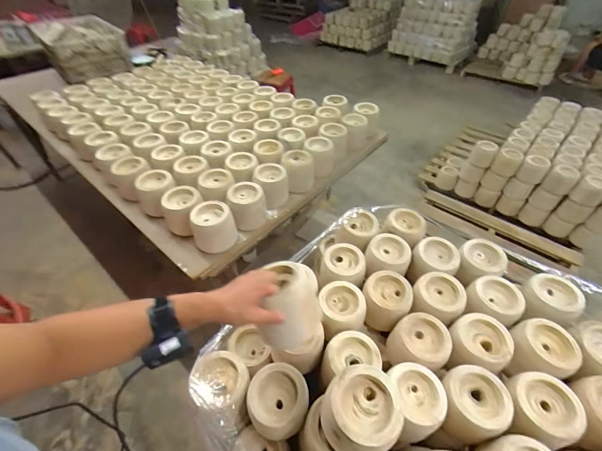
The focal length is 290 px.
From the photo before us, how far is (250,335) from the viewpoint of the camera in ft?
2.663

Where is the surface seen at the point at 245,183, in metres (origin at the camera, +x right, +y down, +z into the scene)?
(-0.192, -0.145, 1.006)

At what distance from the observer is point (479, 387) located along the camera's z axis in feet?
2.046

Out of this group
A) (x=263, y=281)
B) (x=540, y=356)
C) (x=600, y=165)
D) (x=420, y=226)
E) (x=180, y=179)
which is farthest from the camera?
(x=600, y=165)

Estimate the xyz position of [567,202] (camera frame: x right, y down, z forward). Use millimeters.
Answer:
(1332, -117, 1450)

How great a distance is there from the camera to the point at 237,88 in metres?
1.528

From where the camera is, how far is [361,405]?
0.501 meters

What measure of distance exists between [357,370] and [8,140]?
2804 millimetres

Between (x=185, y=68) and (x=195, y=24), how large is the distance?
0.916 m

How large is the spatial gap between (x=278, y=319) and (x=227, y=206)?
1.656 ft

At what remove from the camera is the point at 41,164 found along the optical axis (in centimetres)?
202.7

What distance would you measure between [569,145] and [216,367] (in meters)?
1.990

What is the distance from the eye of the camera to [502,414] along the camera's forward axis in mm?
576

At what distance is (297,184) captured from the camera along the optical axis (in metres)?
1.136

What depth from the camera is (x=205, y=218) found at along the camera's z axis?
91.1 centimetres

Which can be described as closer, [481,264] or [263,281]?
[263,281]

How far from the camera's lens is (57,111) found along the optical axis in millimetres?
1302

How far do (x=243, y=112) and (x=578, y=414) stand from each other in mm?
1442

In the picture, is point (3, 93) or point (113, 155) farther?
point (3, 93)

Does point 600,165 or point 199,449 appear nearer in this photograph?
point 199,449

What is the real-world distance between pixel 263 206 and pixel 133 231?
1.094 meters

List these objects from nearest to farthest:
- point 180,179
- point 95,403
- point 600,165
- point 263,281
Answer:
point 263,281 → point 180,179 → point 95,403 → point 600,165

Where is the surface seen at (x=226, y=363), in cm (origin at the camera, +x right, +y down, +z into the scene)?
(-16.9, 31.3, 65.7)
